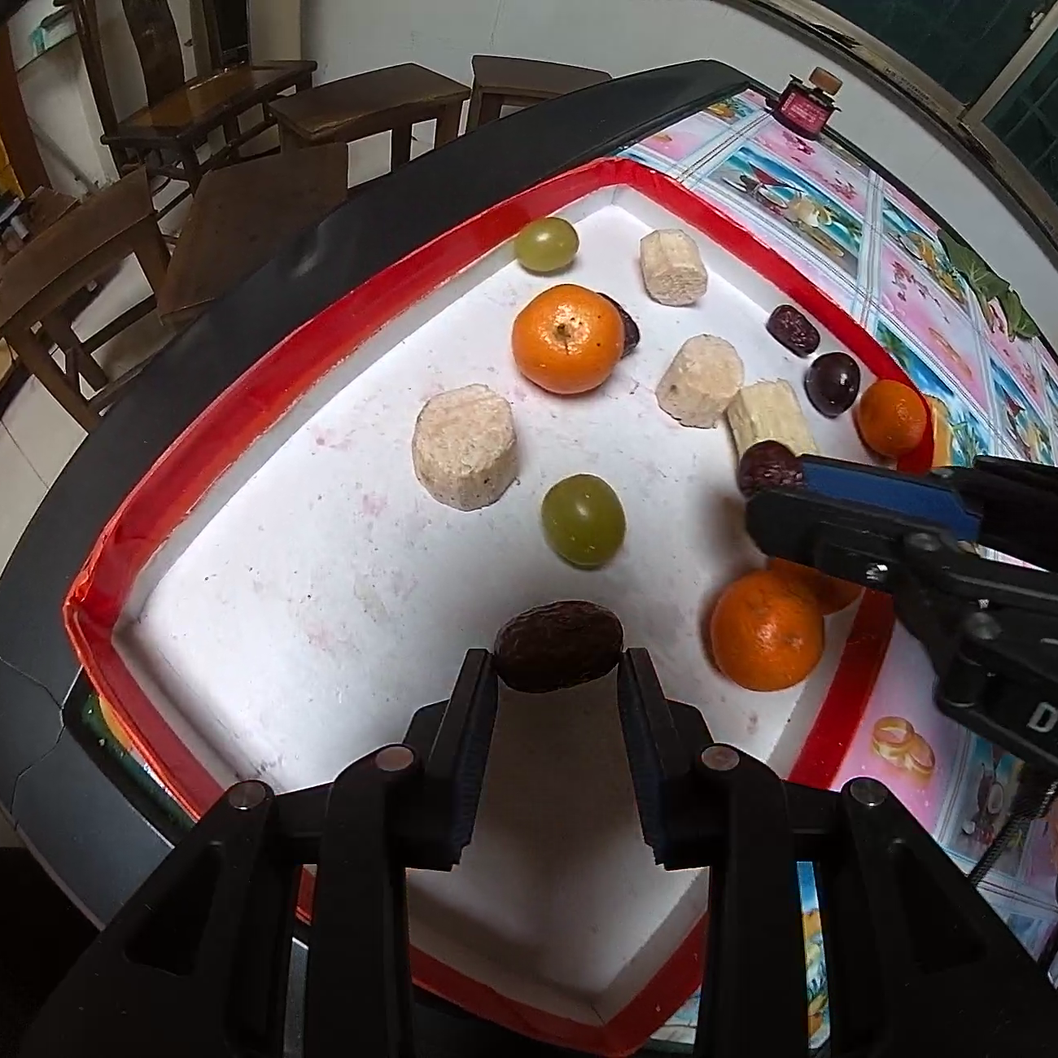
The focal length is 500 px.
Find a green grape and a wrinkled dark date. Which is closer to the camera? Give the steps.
Green grape: at (583, 519), depth ≈ 13.7 cm
Wrinkled dark date: at (559, 656), depth ≈ 11.7 cm
Compare the depths: 11.7 < 13.7
Closer to the camera: wrinkled dark date
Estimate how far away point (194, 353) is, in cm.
14.6
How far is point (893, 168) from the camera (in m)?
0.437
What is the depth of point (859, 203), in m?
0.335
